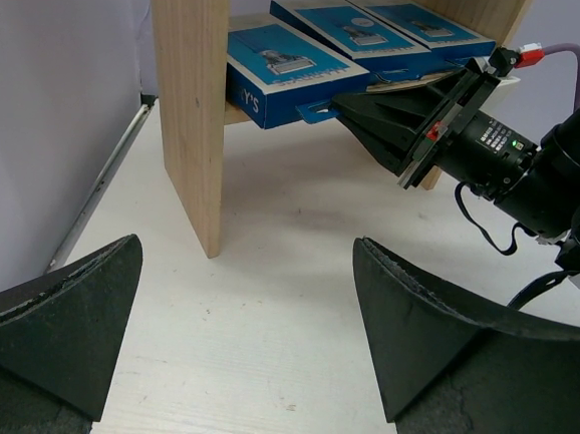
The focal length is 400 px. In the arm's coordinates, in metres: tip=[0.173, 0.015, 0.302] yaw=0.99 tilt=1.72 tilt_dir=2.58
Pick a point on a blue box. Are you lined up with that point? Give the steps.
Blue box: pixel (455, 43)
Where the gripper would land if lowered straight down: below the image
Gap right in the image ≈ 0.234 m
Gap up in the image ≈ 0.374 m
Image right, in the arm's axes = (cos(yaw), sin(yaw)) = (cos(0.99), sin(0.99)) = (0.549, 0.836)
Image up, in the arm's axes = (-sin(yaw), cos(yaw)) = (-0.836, 0.549)
Move = gap right × image right + gap up × image up = 0.234 × (0.549, 0.836) + 0.374 × (-0.836, 0.549) = (-0.184, 0.401) m
New position = tip + move = (0.173, 0.015) + (-0.184, 0.401) = (-0.011, 0.416) m
Length of the move = √((-0.184)² + 0.401²) = 0.441 m
Lined up (within 0.02 m)? 0.441 ≥ 0.02, so no
